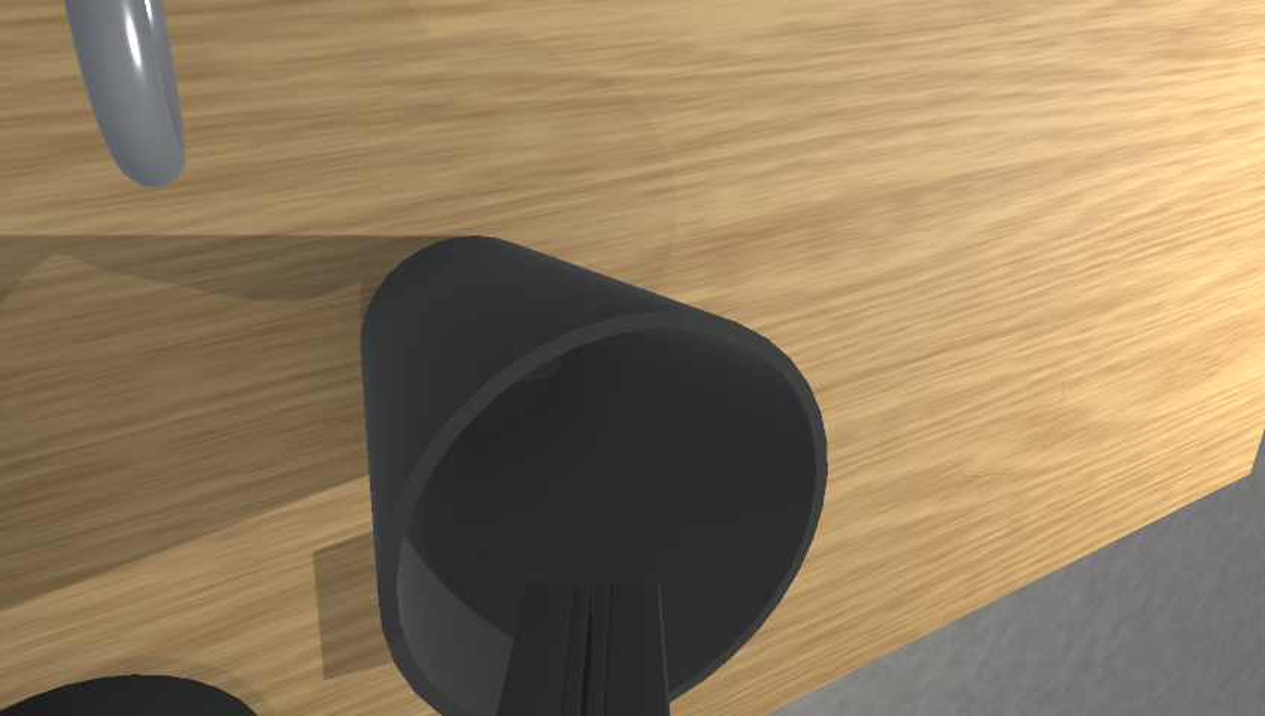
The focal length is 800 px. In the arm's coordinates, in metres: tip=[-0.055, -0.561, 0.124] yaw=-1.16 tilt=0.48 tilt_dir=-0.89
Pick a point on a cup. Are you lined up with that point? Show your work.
Cup: at (573, 461)
Where the gripper would land: (423, 344)
Error right in the picture ≈ 0.034 m
Error up in the picture ≈ -0.030 m
Picture right, in the arm's axes = (cos(yaw), sin(yaw)) = (cos(-1.16), sin(-1.16)) = (0.399, -0.917)
Picture up, in the arm's axes = (-sin(yaw), cos(yaw)) = (0.917, 0.399)
Move = error right × picture right + error up × picture up = 0.034 × (0.399, -0.917) + (-0.030) × (0.917, 0.399) = (-0.014, -0.043) m
Target = tip + move = (-0.055, -0.561) + (-0.014, -0.043) = (-0.069, -0.604) m
Length of the move = √((-0.014)² + (-0.043)²) = 0.045 m
Lined up (within 0.02 m)? 0.045 ≥ 0.02, so no
